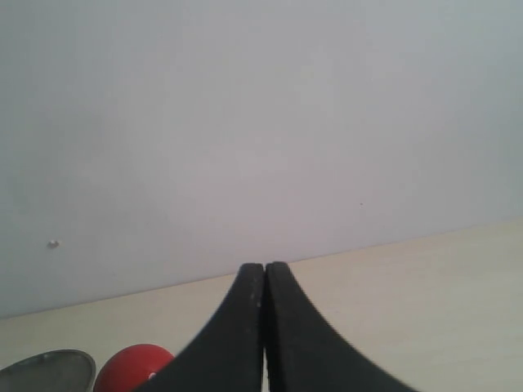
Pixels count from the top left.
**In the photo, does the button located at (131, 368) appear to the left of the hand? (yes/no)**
Yes.

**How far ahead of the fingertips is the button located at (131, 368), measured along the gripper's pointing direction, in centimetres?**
Something like 21.9 centimetres.

